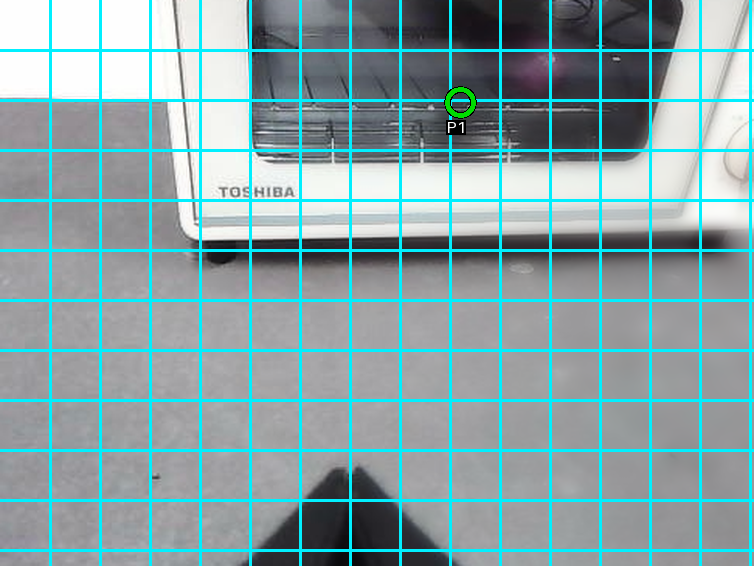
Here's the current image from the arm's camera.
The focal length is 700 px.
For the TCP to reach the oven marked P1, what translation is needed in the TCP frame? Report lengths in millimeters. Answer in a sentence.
The three-part move needed to put the fingertips on the oven marked P1 is 59 millimeters right, 63 millimeters up and 297 millimeters forward.
